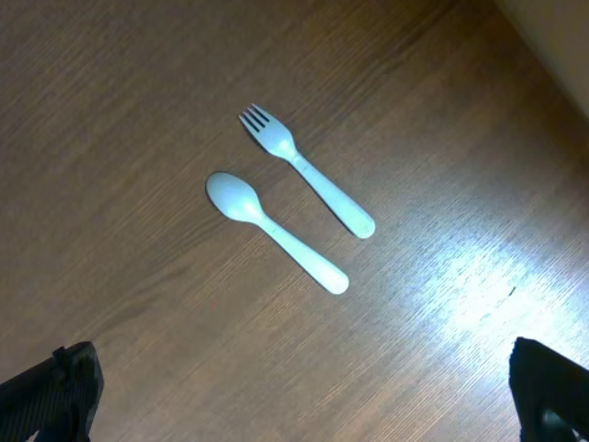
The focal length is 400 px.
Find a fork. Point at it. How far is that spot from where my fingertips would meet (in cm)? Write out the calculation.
Where the fingertips would meet: pixel (293, 365), depth ≈ 9.5 cm
Fork: pixel (266, 129), depth ≈ 35.1 cm
Forward = object depth - fingertip depth = 35.1 - 9.5 = 25.6 cm
Right of the fingertips ≈ -2.4 cm
Down from the fingertips ≈ -11.1 cm
Distance = √(forward² + right² + down²) = √(25.6² + (-2.4)² + (-11.1)²) = 28.0 cm
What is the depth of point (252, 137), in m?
0.36
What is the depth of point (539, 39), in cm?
36.6
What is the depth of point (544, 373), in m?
0.08
